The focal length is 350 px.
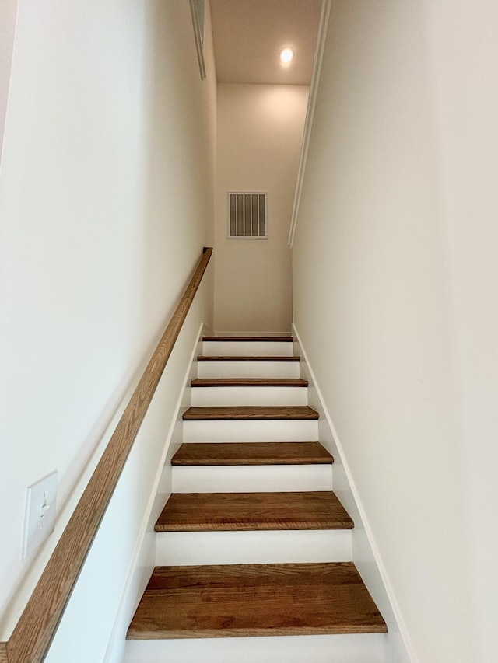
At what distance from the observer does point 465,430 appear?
0.78m

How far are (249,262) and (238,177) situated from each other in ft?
3.43

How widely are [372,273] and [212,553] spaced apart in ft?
4.14

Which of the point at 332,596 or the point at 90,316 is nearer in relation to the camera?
the point at 90,316

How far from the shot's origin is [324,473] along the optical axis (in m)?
1.74

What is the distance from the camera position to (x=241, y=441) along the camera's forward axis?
1.99 meters

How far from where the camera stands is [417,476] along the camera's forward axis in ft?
3.20

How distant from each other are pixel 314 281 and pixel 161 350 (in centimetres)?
133

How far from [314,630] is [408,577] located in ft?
1.18

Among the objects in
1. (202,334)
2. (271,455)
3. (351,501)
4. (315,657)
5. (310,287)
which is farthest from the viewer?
(202,334)

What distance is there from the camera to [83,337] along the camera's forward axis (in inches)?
33.5

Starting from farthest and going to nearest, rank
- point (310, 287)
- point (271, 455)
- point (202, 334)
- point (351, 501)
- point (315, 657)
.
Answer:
point (202, 334), point (310, 287), point (271, 455), point (351, 501), point (315, 657)

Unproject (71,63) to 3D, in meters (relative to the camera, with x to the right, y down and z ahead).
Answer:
(-0.38, -0.58, 0.77)

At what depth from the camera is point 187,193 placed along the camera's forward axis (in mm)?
2266

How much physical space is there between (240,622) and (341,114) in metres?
2.12

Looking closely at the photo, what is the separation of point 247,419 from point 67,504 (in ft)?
4.22

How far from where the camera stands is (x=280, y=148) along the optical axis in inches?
168

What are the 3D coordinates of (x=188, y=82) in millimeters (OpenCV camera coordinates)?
(-385, -1592, 2268)

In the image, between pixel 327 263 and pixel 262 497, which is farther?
pixel 327 263

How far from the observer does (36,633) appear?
57 centimetres

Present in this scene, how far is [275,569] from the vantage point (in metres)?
1.38

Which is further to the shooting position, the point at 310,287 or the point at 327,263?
the point at 310,287

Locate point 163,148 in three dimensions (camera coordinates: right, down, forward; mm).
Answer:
(-386, -823, 1591)
